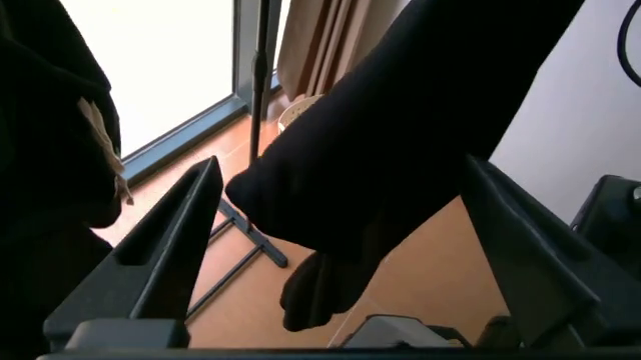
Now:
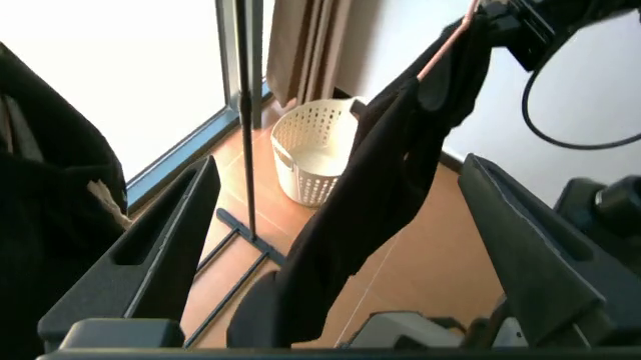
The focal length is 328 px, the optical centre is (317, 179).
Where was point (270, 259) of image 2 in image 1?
[265, 252]
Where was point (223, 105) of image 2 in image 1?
[230, 93]
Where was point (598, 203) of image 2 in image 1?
[636, 198]
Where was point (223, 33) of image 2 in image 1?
[239, 15]
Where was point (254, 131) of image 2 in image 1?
[261, 121]
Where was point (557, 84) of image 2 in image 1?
[575, 95]
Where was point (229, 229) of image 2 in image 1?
[224, 218]
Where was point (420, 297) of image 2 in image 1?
[418, 306]
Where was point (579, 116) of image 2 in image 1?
[595, 130]
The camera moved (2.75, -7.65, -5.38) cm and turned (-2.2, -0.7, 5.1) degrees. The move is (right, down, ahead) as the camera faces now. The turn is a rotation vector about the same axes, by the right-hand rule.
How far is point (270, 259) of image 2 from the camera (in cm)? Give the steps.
Match in image 1: (265, 252)
Lens distortion: small
With the camera's turn undone = (265, 252) rotated by (2.2, 0.7, -5.1) degrees = (276, 243)
Disparity in y = 243 - 259 = -16 px
Pixels from centre = 243 - 179 = 64 px
Depth = (focal length * move down - pixels from centre * move ahead) / disparity = (328 * (-7.65) - 64 * (-5.38)) / (-16) = (-2509.2 - (-344.32)) / (-16) = -2164.88 / (-16) = 135.3 cm
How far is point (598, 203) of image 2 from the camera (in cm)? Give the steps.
Match in image 1: (636, 198)
Lens distortion: small
With the camera's turn undone = (636, 198) rotated by (2.2, 0.7, -5.1) degrees = (644, 157)
Disparity in x = 644 - 598 = 46 px
Pixels from centre = 644 - 317 = 327 px
Depth = (focal length * move right - pixels from centre * move ahead) / disparity = (328 * 2.75 - 327 * (-5.38)) / 46 = (902 - (-1759.26)) / 46 = 2661.26 / 46 = 57.9 cm
